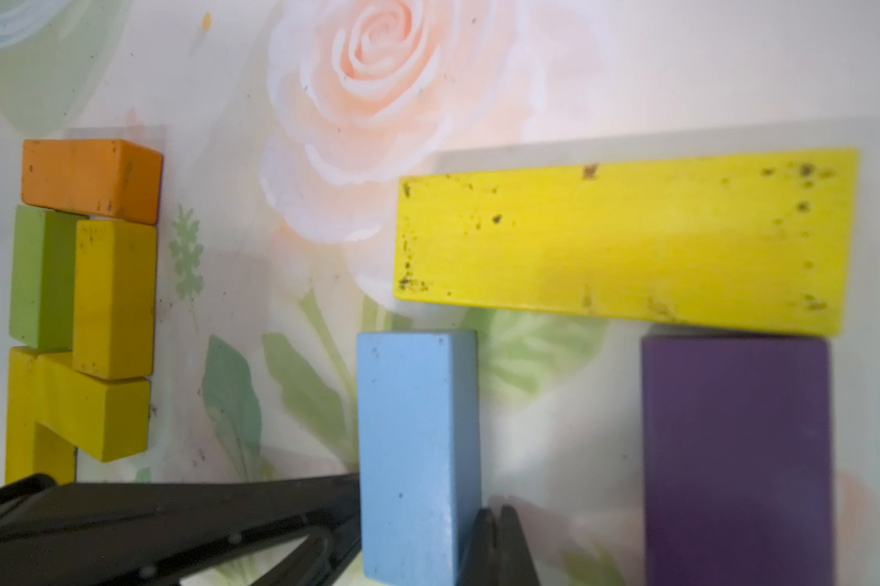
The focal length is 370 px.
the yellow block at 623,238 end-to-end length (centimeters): 8.8
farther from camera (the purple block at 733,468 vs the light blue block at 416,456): light blue block
